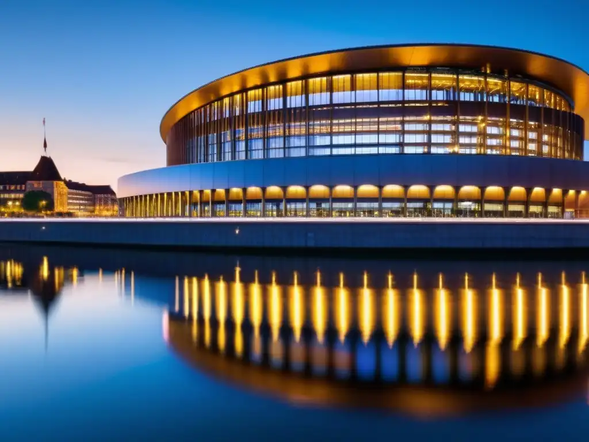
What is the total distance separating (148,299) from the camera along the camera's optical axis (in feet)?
43.9

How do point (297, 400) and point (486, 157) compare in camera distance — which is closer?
point (297, 400)

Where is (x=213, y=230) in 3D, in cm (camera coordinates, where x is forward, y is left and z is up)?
(2709, 521, -61)

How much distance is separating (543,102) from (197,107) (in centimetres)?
4526

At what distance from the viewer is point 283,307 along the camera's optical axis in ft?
38.5

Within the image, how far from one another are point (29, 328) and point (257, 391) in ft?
22.6

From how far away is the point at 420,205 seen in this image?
144 feet

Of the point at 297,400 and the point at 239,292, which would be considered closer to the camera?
the point at 297,400

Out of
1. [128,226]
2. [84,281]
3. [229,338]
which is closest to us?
[229,338]

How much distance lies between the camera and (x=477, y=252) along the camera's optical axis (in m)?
24.6

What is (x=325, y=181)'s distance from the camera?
4094cm

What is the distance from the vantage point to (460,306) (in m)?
11.7

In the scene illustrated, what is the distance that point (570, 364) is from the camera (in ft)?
24.3

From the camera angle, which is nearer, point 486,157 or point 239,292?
point 239,292

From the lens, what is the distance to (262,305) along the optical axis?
12.1 meters

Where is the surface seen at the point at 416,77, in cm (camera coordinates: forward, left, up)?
(4631, -1341, 1582)

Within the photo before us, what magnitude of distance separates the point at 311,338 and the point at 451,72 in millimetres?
44266

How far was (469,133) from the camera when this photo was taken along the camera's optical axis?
46.8 meters

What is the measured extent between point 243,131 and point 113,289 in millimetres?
40871

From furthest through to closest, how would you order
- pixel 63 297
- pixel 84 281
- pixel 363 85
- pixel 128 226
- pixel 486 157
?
pixel 363 85
pixel 486 157
pixel 128 226
pixel 84 281
pixel 63 297

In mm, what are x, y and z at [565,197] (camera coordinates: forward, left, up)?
(44125, -28487, 2447)

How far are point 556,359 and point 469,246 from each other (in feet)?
57.6

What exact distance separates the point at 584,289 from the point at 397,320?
847 cm
